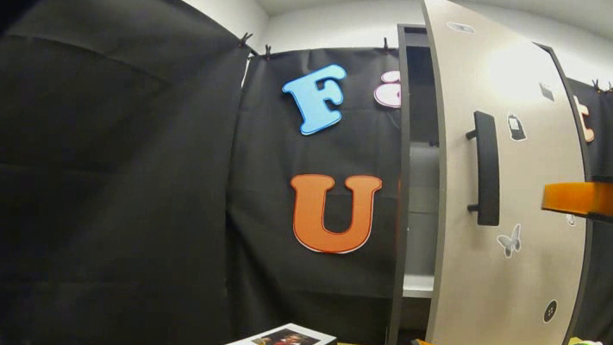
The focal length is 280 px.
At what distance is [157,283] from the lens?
71.4 centimetres

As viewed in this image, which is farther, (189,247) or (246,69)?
(246,69)

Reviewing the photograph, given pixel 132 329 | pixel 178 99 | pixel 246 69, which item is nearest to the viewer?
pixel 132 329

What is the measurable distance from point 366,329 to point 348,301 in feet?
0.42

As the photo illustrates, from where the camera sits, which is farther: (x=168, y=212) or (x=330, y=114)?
(x=330, y=114)

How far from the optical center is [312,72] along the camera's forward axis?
1157 mm

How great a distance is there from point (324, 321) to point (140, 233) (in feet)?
2.23

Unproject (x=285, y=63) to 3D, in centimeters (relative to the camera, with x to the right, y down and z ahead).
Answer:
(-11.3, -58.8, 121.2)

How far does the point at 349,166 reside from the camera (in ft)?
3.04

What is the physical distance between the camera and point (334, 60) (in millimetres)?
1168

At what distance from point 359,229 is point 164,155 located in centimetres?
69.5

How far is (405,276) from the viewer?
16.09 inches

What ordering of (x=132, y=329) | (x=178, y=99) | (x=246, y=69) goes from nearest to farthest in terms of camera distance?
(x=132, y=329) → (x=178, y=99) → (x=246, y=69)

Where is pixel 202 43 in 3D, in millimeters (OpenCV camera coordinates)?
(-435, -612, 956)

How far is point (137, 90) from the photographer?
29.79 inches

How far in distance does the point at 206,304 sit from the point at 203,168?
1.723 ft

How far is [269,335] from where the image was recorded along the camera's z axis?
0.58 metres

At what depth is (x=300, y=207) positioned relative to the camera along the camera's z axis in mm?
913

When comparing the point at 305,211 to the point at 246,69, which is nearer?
the point at 305,211

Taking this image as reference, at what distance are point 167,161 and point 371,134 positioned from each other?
0.70m

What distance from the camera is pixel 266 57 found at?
4.110ft

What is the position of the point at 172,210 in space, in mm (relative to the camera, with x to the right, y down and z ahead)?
(-435, 117, 806)

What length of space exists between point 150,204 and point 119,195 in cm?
11.2
